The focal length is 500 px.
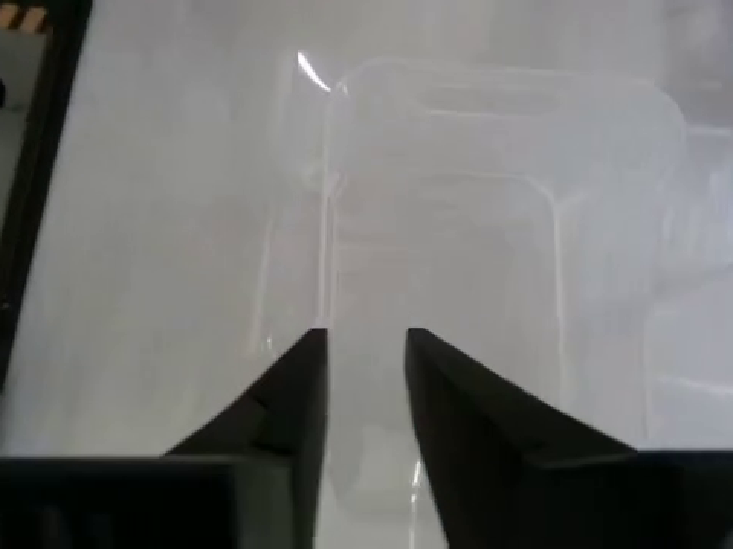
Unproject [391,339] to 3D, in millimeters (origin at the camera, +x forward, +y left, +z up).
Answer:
(245, -12, -32)

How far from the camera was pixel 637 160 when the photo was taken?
280 mm

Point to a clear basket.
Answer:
(503, 214)

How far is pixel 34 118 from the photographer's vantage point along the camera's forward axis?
23.3cm

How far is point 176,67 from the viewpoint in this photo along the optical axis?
249 mm

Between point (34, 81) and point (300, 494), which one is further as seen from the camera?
point (34, 81)

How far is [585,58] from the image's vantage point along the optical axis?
0.29 metres

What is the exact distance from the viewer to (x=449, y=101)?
270mm

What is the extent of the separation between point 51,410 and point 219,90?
0.17 meters

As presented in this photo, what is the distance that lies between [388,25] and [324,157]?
8.6cm

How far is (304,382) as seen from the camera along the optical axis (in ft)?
0.26

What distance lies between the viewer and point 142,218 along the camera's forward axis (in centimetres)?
23.5

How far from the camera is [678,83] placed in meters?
0.29

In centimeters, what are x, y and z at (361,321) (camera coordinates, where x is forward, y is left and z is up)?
(24.4, 0.3, -2.3)

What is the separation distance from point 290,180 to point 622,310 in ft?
0.60

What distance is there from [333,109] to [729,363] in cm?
24.4

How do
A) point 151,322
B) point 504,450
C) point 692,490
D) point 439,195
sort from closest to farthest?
point 692,490, point 504,450, point 151,322, point 439,195
